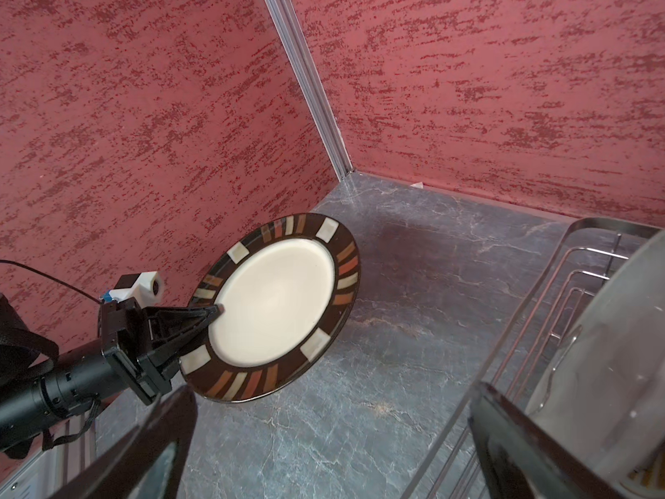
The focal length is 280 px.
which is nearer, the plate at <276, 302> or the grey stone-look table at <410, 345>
the plate
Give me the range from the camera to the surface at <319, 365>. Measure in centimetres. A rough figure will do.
~41 cm
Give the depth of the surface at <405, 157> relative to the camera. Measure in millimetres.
~590 mm
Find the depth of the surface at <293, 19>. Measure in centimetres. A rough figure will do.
~54 cm
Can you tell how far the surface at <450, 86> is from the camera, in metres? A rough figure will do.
~0.41 m
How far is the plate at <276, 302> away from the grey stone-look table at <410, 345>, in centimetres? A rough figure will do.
~19 cm
